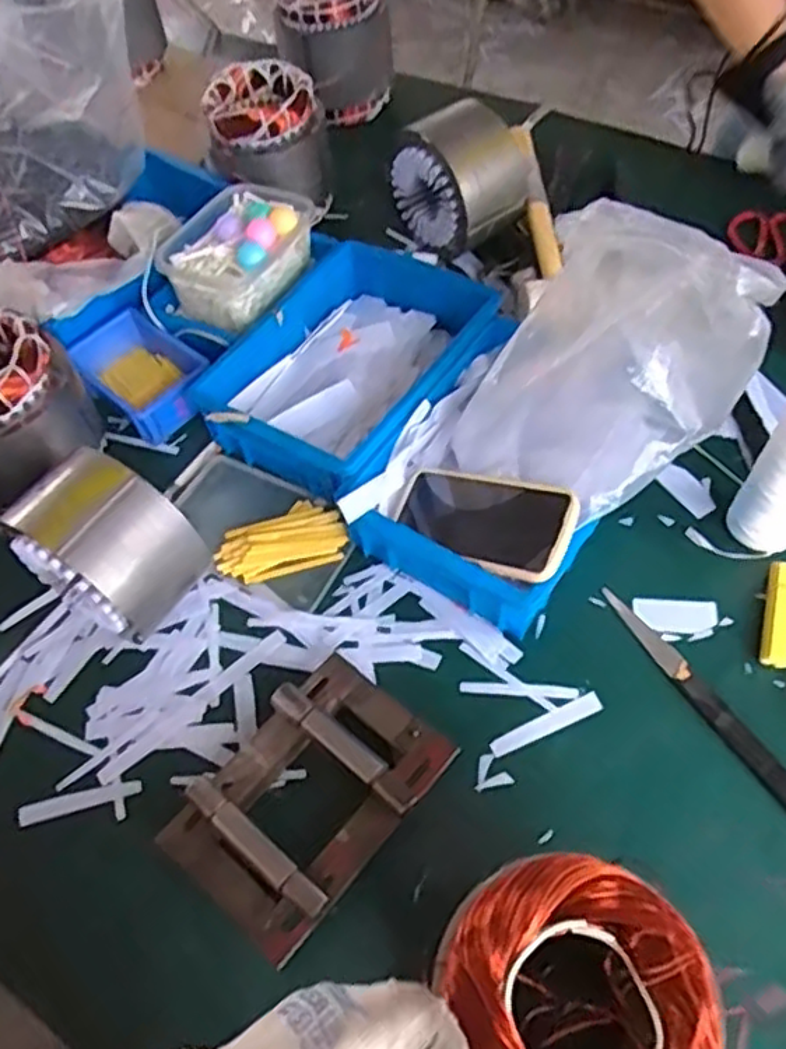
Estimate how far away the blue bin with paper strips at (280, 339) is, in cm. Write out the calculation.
Edges: (251, 466), (447, 270)
True span ~ 28.6 cm
Span in the image = sqrt((447 - 251)**2 + (466 - 270)**2) = 277 px
Focal length ~ 810 px
Depth = focal length * true span / span in the image = 810 * 28.6 / 277 = 83.6 cm
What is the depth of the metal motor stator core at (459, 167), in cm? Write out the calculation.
Edges: (397, 210), (519, 146)
True span ~ 16.1 cm
Span in the image = sqrt((519 - 397)**2 + (210 - 146)**2) = 138 px
Depth = focal length * true span / span in the image = 810 * 16.1 / 138 = 94.5 cm
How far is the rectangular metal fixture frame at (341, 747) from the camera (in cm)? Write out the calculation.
Edges: (381, 688), (209, 898)
True span ~ 20.6 cm
Span in the image = sqrt((381 - 209)**2 + (898 - 688)**2) = 271 px
Depth = focal length * true span / span in the image = 810 * 20.6 / 271 = 61.6 cm
